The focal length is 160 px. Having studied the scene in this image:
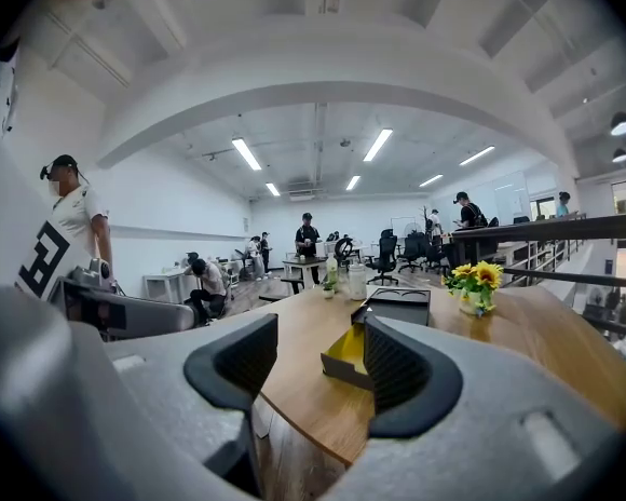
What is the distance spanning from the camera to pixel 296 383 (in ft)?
0.966

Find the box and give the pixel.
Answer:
[349,360]

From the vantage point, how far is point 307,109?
2.357 meters

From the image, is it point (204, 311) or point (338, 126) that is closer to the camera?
point (204, 311)

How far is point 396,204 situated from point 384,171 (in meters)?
1.305

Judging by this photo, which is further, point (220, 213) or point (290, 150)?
point (220, 213)

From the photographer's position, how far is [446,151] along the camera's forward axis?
3577 millimetres

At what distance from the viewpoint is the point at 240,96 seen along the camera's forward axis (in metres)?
0.840

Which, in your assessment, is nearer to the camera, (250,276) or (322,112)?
(322,112)

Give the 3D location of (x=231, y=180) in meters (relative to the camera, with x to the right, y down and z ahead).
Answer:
(-2.634, -2.191, 4.682)

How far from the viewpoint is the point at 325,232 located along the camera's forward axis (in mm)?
5723

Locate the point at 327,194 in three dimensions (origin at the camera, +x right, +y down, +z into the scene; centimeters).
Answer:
(52.3, -202.9, 571.7)

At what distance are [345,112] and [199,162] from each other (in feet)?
11.849

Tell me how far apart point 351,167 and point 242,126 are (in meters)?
3.648

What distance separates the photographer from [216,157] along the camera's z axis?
3.261 metres

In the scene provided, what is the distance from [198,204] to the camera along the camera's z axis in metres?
3.407

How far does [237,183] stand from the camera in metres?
4.919

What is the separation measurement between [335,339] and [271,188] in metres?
4.902
